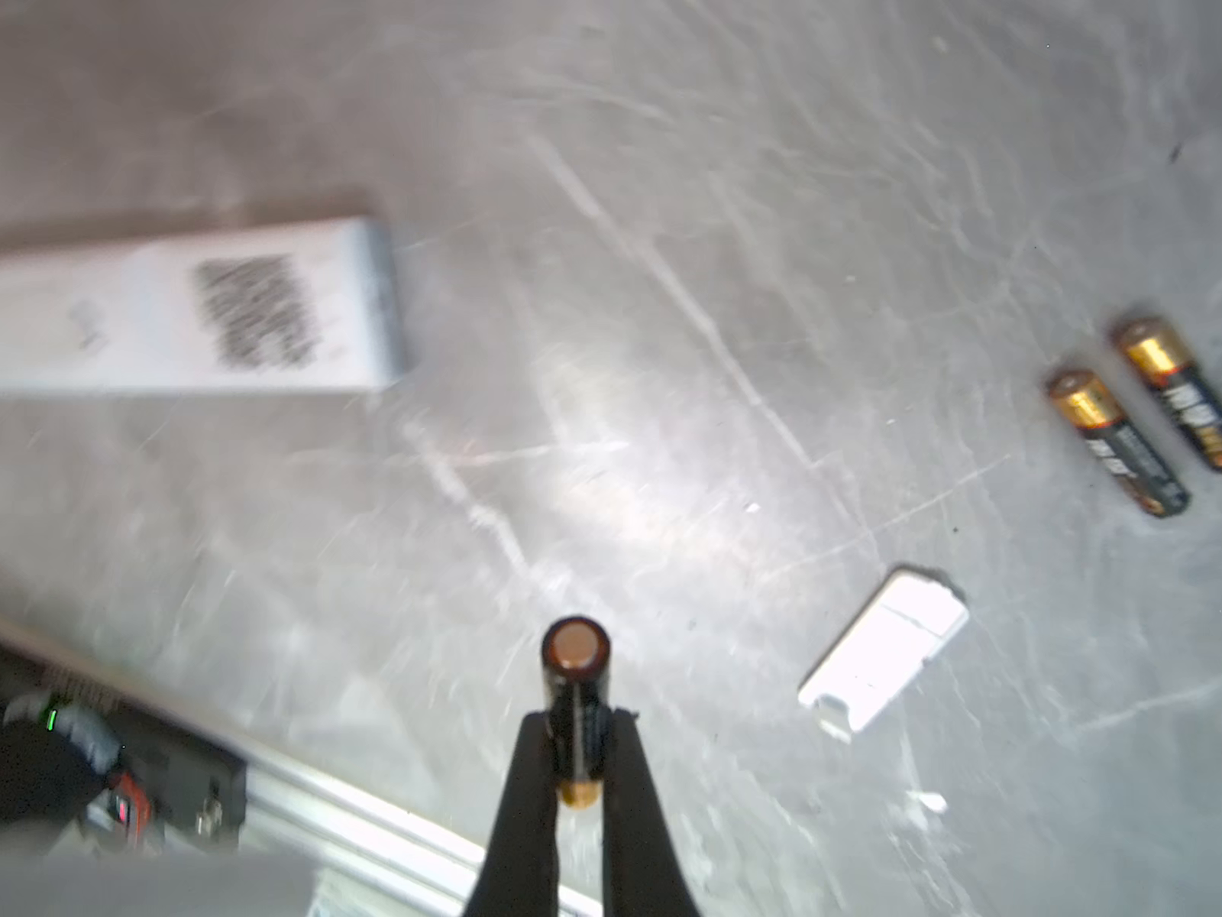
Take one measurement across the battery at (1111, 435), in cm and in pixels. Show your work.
Real span ≈ 4.5 cm
Edges: (1062, 373), (1174, 514)
Apparent span = √((1174 − 1062)² + (514 − 373)²) = 180 px
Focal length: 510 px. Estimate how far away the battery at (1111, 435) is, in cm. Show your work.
Distance from the camera = focal length × real span / apparent span = 510 × 4.5 / 180 = 12.8 cm
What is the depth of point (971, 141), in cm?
12.8
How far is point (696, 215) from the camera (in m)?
0.146
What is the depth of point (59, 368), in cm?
18.5
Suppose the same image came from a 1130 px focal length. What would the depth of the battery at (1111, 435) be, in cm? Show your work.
Distance from the camera = focal length × real span / apparent span = 1130 × 4.5 / 180 = 28.2 cm
